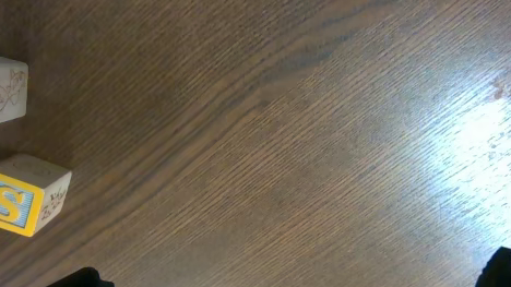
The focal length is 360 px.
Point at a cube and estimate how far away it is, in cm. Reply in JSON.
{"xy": [23, 184], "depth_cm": 17.9}
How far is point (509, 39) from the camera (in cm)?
20.6
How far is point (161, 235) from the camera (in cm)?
22.7
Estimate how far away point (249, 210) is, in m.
0.226
